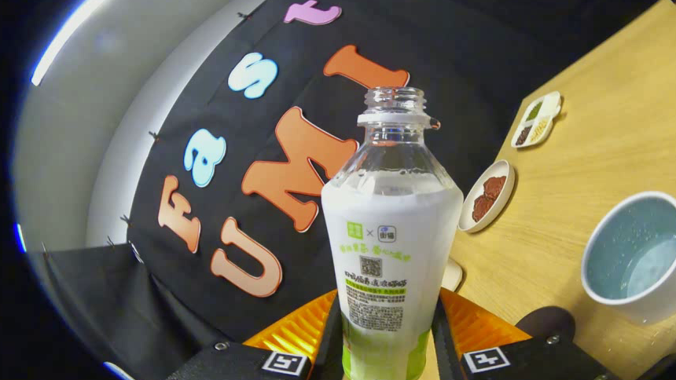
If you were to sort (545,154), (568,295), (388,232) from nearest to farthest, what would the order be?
(388,232), (568,295), (545,154)

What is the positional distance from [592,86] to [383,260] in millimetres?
546

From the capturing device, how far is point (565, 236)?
0.682ft

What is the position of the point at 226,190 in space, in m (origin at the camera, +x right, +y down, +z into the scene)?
(-0.399, 0.004, 0.860)

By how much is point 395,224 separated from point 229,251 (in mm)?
904

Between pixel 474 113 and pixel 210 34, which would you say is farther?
pixel 210 34

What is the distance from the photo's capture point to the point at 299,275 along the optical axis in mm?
778

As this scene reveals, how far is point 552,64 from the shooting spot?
62.6 cm

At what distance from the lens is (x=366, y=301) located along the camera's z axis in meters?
0.100

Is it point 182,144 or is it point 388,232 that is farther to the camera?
point 182,144

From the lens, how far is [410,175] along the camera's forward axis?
3.49 inches

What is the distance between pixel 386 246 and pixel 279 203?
733mm

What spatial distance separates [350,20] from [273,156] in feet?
2.327

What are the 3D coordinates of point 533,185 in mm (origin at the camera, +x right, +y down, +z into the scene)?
(326, -6, 345)

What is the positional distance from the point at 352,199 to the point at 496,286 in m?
0.308

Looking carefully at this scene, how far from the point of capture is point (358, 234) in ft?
0.296

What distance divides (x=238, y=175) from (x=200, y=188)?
0.671 feet

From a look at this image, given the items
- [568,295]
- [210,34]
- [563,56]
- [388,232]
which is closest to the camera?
[388,232]

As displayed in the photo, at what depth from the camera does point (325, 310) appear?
0.120 meters

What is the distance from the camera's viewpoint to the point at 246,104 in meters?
0.882

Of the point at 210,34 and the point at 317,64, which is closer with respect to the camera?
the point at 317,64

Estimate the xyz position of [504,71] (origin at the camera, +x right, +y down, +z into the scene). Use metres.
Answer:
(0.567, -0.488, 0.679)

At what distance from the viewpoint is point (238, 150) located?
0.861 m
